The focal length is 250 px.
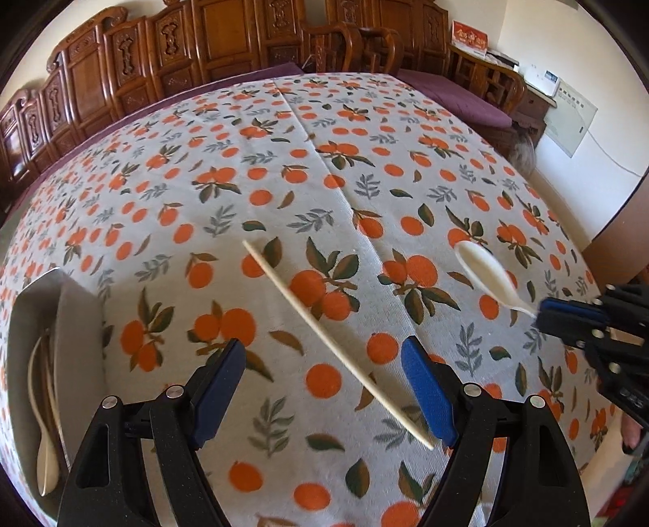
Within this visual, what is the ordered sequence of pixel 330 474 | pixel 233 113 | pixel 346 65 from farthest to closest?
pixel 346 65
pixel 233 113
pixel 330 474

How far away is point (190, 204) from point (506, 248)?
307 millimetres

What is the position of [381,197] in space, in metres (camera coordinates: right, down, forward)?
(0.052, -0.071, 0.216)

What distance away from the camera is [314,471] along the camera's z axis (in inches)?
4.36

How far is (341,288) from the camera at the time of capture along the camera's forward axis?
0.555 ft

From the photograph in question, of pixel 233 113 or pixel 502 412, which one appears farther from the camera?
pixel 233 113

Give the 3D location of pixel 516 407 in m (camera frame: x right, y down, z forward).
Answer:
(0.070, 0.048, 0.061)

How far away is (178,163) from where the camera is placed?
245 millimetres

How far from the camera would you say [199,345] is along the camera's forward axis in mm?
145

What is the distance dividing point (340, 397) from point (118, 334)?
173mm

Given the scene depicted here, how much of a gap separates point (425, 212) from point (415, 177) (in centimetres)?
5.2

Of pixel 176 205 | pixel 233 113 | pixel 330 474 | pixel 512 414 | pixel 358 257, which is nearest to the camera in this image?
pixel 512 414

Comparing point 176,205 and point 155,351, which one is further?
point 176,205

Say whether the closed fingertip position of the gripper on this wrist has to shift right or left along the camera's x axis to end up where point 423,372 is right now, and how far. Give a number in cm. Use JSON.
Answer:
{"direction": "right", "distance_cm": 4.0}

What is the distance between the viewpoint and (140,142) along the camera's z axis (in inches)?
11.40

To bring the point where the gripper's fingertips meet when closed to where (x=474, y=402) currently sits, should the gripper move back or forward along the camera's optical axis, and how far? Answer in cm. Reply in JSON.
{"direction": "back", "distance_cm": 6.7}

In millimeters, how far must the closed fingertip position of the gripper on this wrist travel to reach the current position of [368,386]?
41

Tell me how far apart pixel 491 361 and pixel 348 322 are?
0.111 meters

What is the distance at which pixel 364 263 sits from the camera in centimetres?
18.0

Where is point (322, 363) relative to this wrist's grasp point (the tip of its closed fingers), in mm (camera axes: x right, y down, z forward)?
(-1, 18, 14)

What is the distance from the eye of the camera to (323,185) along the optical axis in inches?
8.70

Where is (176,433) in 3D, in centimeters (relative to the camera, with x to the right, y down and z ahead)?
(-4.3, 4.5, 5.2)

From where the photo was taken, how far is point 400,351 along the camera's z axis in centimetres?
14.9

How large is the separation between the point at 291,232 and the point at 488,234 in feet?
0.608

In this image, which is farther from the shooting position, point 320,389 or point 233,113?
point 233,113

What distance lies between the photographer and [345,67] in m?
0.505

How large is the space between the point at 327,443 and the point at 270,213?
175 mm
